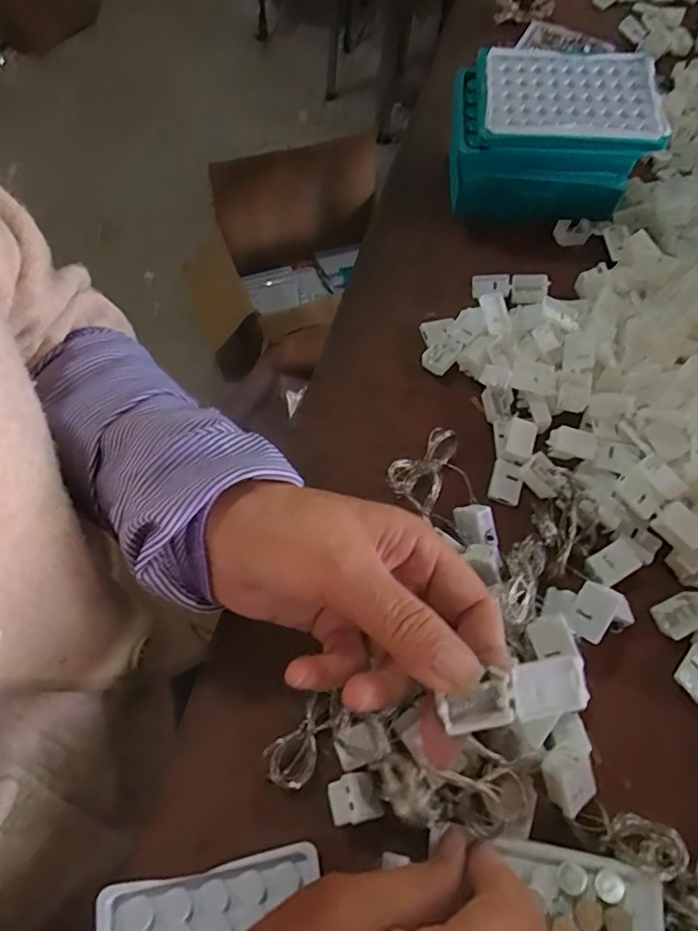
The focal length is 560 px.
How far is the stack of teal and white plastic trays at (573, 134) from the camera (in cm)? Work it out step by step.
Edge pixels: (449, 136), (670, 136)
True size ≈ 17.7 cm
Size in the image = 670 - 449 = 221 px
Depth = focal length * true size / size in the image = 560 * 17.7 / 221 = 44.9 cm
